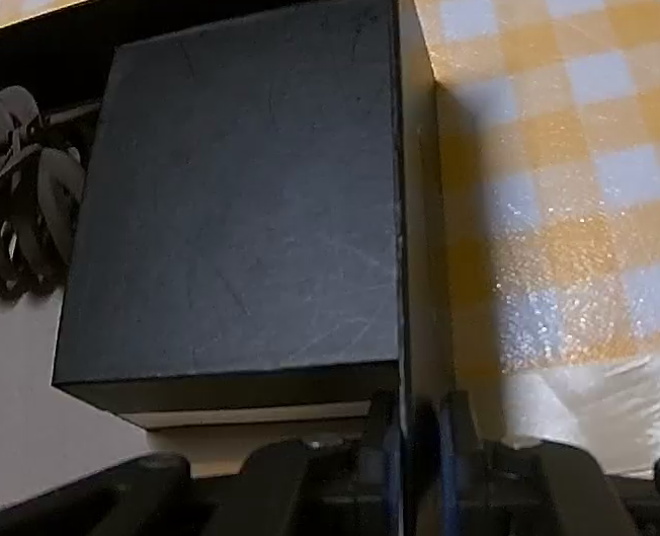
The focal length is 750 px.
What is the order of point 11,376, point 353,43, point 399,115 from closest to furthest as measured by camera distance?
1. point 399,115
2. point 353,43
3. point 11,376

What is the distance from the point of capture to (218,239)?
188 mm

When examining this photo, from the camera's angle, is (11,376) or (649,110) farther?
(11,376)

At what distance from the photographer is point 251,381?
0.17 m

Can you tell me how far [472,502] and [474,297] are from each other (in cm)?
12.3

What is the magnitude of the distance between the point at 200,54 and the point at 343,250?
0.08 meters

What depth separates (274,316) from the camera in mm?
174

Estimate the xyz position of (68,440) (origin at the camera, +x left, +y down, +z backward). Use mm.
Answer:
(87, 57, -233)

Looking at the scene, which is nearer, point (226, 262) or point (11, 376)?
point (226, 262)

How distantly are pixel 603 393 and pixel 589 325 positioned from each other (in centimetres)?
2.0

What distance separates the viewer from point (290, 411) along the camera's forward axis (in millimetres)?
186

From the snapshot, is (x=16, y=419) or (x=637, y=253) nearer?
(x=637, y=253)

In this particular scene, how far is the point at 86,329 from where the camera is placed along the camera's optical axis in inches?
7.49

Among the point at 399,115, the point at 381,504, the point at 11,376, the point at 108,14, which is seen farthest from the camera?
the point at 11,376

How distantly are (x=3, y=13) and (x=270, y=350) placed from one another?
267 mm

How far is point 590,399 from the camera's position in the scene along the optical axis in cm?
18.9

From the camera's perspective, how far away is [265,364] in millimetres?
170

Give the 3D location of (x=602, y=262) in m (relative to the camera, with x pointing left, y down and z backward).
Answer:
(-0.077, -0.001, -0.205)

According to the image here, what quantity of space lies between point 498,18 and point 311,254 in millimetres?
127

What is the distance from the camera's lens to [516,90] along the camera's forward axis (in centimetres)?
23.6

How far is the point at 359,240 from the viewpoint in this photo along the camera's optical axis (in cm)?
17.5

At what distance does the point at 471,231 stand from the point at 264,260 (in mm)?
71

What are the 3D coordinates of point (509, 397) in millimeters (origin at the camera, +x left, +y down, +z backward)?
(-48, 36, -198)
